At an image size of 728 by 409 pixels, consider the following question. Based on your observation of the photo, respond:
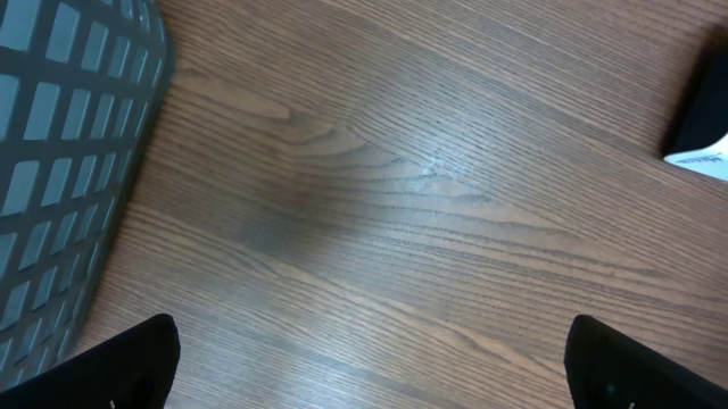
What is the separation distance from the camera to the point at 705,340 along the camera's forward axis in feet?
1.17

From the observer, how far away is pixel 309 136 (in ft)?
1.01

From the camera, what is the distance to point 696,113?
301 millimetres

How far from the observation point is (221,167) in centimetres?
30.9

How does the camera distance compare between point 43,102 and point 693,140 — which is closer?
point 43,102

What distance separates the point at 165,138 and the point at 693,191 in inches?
18.38

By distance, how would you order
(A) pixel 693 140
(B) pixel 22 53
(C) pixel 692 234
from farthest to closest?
(C) pixel 692 234 > (A) pixel 693 140 > (B) pixel 22 53

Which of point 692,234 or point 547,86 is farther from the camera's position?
point 692,234

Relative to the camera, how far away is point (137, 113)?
24.7cm

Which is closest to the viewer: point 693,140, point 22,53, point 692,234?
point 22,53

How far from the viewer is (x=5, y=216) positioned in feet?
0.53

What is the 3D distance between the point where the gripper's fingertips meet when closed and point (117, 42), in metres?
0.20

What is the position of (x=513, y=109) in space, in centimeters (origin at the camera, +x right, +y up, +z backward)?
(12.6, 8.2, -31.4)

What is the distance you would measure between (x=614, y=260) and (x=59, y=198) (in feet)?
1.39

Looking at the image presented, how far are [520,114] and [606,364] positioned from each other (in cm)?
27.9

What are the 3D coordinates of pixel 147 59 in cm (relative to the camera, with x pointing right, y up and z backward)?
(-13.8, 9.3, -23.2)

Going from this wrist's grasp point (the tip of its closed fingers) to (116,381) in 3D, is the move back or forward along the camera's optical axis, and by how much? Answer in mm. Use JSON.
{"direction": "back", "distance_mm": 20}

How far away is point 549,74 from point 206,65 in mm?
285

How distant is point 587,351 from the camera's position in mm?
80

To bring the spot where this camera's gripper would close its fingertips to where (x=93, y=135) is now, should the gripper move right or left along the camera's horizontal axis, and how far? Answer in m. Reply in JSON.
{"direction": "left", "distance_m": 0.151}

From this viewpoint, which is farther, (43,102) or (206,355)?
(206,355)

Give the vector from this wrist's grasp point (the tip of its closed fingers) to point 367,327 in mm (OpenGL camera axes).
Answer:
(3, -78, -242)

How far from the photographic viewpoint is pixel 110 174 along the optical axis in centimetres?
24.2

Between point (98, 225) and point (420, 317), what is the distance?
0.27 meters

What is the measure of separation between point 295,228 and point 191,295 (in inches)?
4.33

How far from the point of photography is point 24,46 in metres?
0.14

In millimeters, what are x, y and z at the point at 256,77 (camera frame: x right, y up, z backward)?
(-89, 104, -299)
